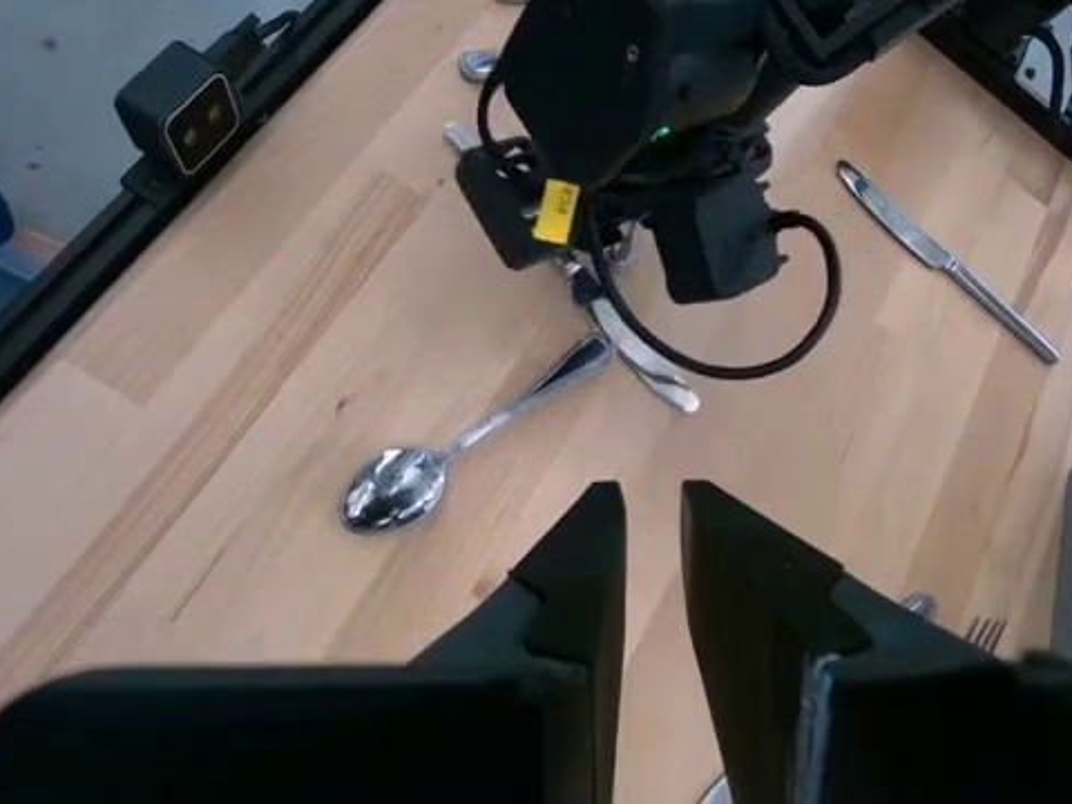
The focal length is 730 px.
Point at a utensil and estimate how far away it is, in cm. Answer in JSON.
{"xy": [905, 231], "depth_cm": 51.9}
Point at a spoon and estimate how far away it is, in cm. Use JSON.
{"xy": [398, 483], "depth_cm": 36.3}
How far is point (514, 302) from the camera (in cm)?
42.0
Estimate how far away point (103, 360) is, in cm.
35.0
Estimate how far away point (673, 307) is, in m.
0.452
